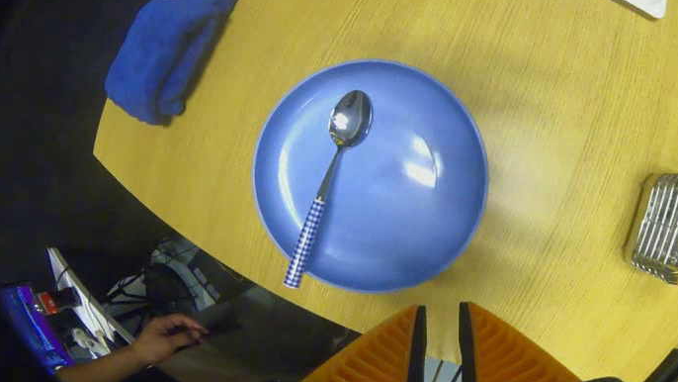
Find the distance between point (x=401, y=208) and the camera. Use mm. about 268mm
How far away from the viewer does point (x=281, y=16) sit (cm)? about 32.2cm
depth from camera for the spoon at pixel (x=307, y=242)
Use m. about 0.269m
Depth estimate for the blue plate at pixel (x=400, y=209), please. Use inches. about 10.6in
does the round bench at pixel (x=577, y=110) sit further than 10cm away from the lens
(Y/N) Y
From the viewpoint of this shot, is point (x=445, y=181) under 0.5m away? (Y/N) Y
